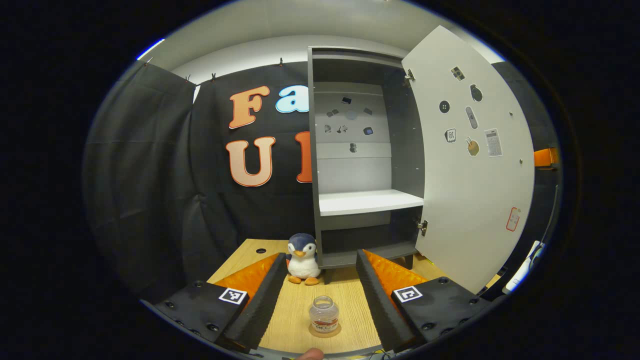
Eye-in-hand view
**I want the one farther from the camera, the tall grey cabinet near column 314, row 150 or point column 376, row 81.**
Point column 376, row 81.

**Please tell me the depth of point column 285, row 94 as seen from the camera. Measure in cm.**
Around 86.5 centimetres.

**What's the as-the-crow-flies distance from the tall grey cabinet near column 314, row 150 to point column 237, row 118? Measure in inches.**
Around 30.6 inches.

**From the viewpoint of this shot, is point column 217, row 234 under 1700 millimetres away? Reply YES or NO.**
YES.

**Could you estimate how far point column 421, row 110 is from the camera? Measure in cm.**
Around 39.9 centimetres.

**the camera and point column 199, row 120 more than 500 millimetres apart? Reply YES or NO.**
YES.

